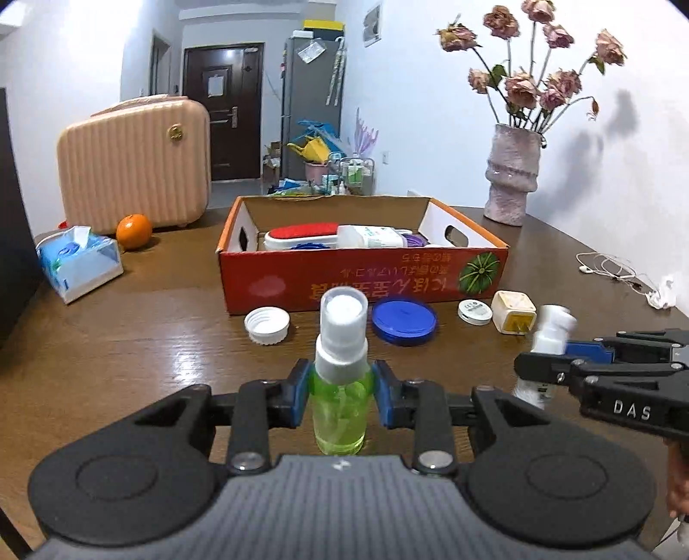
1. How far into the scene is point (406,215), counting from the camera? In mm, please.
Its depth is about 539 mm.
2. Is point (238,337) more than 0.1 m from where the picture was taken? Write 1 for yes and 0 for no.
1
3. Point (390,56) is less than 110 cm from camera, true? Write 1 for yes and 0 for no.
0
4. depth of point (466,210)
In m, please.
Around 0.767 m.
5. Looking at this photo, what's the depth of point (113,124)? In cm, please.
Roughly 39.0 cm from the viewpoint.
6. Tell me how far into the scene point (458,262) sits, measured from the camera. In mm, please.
That's 339 mm.
